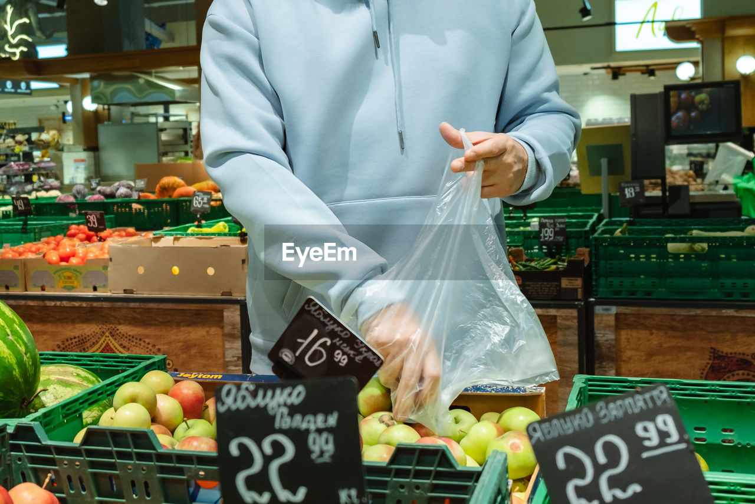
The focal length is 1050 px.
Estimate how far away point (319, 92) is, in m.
1.358
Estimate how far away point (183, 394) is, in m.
1.426
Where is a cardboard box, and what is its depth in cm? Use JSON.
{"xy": [180, 266], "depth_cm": 272.0}
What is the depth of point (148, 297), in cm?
274.6
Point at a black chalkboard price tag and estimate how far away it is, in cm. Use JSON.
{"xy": [321, 348], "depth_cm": 116.2}
